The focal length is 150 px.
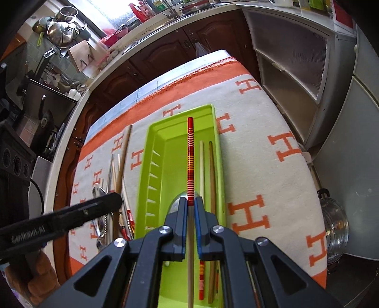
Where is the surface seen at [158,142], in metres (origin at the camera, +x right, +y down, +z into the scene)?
(-0.057, -0.037, 0.254)

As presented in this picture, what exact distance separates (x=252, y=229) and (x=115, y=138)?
399mm

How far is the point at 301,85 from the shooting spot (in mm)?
401

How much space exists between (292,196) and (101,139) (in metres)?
0.534

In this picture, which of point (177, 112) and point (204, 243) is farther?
point (177, 112)

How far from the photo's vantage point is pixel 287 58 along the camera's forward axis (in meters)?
0.401

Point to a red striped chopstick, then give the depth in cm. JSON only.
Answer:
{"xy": [190, 151], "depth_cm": 13.8}

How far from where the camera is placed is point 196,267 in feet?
0.518

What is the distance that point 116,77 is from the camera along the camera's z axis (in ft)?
2.366

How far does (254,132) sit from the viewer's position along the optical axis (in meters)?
0.203

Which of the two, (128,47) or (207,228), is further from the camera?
(128,47)

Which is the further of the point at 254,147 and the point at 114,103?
the point at 114,103

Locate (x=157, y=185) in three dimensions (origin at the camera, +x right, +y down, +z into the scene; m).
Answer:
(-0.052, 0.035, 0.228)

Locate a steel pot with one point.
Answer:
(336,225)

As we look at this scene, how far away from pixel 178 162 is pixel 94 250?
1.016 feet

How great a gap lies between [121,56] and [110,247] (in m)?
0.982

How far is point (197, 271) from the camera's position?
0.506ft

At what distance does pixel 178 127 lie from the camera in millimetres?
244

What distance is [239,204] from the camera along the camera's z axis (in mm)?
173
